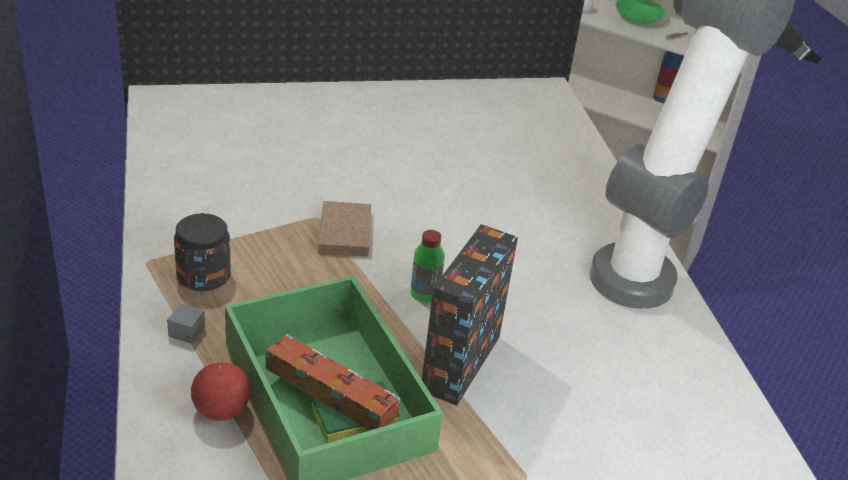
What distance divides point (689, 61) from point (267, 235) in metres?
0.736

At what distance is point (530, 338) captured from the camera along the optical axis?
5.242 feet

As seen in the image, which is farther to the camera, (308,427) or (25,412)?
(25,412)

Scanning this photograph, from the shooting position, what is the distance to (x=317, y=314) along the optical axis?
1565mm

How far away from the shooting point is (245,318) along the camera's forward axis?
4.933 ft

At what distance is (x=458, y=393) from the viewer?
4.767 ft

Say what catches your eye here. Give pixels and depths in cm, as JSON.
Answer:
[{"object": "box", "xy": [344, 228], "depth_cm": 174.2}]

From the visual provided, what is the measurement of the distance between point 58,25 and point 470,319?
2998 mm

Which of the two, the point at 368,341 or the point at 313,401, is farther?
the point at 368,341

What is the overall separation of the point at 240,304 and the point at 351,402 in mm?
235

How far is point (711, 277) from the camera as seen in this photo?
2.992 metres

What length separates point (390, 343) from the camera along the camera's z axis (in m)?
1.457

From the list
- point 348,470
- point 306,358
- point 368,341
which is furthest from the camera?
point 368,341

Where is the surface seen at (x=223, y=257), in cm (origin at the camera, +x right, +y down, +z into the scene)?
(-30.8, 2.7, 159.0)

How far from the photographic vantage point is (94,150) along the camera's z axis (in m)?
3.218

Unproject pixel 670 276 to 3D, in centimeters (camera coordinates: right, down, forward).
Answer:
(40.5, 6.0, 169.7)

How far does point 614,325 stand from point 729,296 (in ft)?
4.618

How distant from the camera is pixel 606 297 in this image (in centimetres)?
168.6
